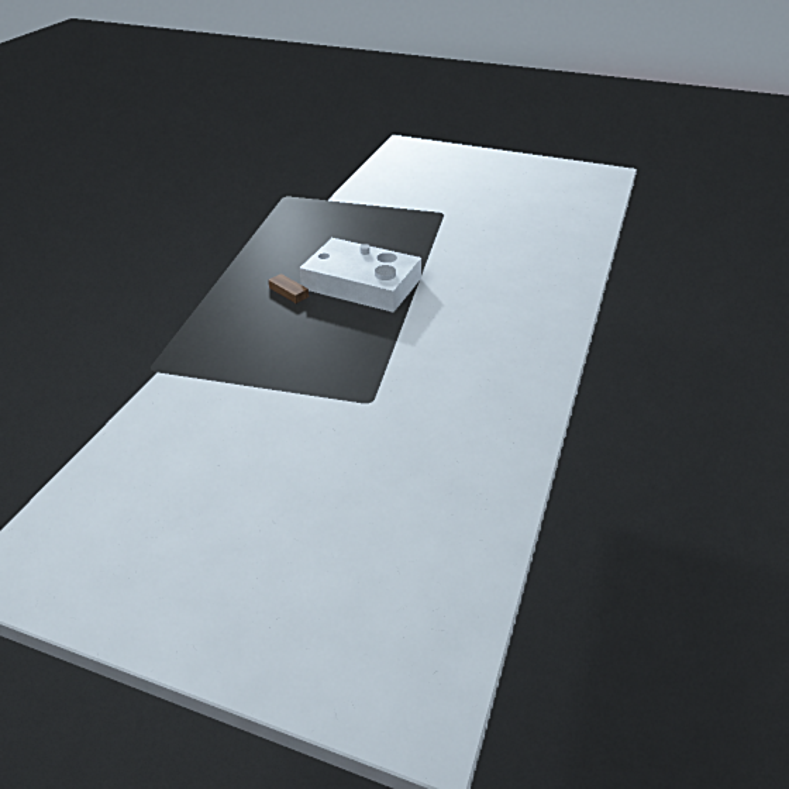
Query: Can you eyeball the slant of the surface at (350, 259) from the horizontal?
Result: 0°.
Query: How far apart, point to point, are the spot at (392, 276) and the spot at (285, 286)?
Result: 167 millimeters.
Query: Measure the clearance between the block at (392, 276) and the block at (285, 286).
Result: 8 millimeters.
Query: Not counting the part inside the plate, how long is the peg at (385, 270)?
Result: 8 millimeters.
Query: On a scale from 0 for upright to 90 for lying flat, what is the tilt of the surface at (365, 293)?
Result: 0°.
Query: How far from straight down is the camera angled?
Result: 50°.
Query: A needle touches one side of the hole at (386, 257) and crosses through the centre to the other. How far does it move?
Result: 32 millimeters.
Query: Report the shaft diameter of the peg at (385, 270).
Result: 32 millimeters.
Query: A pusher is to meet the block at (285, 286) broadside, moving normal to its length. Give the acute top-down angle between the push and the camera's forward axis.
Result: 43°.
